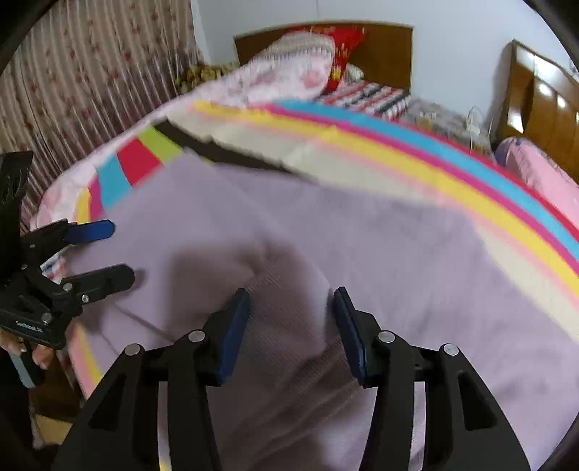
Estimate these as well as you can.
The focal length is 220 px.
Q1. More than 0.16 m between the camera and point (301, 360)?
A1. nope

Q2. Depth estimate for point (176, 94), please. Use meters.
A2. From the viewpoint of this photo, point (176, 94) is 1.545 m away.

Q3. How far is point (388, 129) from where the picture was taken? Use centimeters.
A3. Along the camera's viewing axis, point (388, 129) is 31.9 cm out.

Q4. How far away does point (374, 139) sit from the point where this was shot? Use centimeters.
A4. Point (374, 139) lies at roughly 29.6 cm from the camera.

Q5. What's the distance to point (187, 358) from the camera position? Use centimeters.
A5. Point (187, 358) sits 6.4 cm from the camera.

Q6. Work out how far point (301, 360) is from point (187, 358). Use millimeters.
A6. From point (301, 360) to point (187, 358) it is 61 mm.

